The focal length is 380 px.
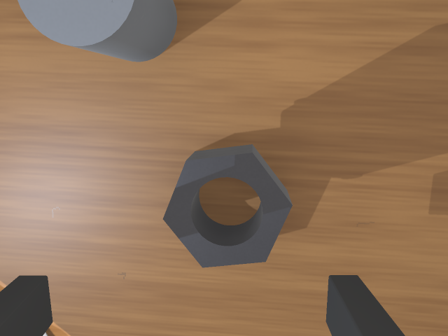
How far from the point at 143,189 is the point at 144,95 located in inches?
1.45

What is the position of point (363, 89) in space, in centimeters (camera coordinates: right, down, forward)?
(5.0, -2.8, 13.6)

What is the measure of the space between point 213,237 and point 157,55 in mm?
69

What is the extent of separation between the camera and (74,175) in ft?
0.493

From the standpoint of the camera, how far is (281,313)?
15.6 centimetres

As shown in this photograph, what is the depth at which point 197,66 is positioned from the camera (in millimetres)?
138

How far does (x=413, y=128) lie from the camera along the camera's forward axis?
0.137m

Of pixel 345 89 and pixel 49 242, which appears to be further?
pixel 49 242

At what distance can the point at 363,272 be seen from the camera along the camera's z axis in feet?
0.491

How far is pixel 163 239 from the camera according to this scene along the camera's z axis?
153 millimetres

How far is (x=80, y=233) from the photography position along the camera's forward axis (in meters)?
0.155

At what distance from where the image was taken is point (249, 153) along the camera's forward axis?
123 millimetres

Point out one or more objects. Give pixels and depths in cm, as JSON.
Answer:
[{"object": "nut", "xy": [214, 234], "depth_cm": 13.7}, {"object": "cylinder", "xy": [106, 25], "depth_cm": 9.0}]

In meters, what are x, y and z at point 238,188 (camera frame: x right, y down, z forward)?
(0.006, 0.008, 0.147)

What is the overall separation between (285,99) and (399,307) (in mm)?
95

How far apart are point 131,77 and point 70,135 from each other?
0.034m
